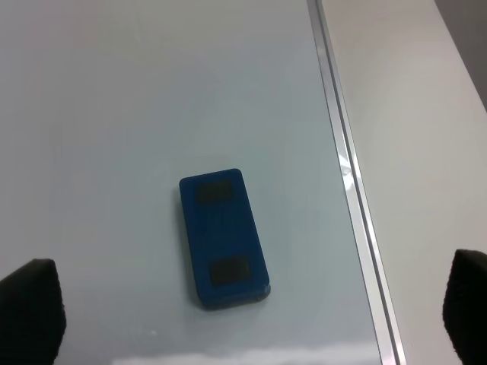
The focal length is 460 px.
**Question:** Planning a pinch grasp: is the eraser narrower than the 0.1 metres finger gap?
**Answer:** yes

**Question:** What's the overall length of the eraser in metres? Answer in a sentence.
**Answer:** The actual length of the eraser is close to 0.114 metres.

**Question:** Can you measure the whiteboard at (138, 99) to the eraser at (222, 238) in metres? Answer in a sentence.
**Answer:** The vector from the whiteboard to the eraser has a length of 0.193 metres.

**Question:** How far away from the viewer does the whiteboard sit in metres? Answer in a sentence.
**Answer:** The range from the camera to the whiteboard is 0.473 metres.

